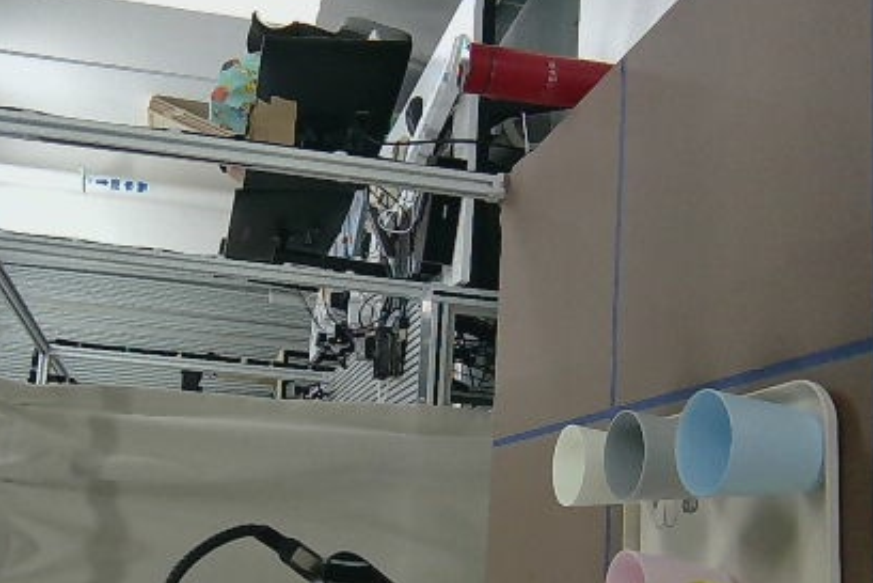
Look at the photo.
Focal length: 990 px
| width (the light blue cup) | 2.6 in |
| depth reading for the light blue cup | 25.8 in |
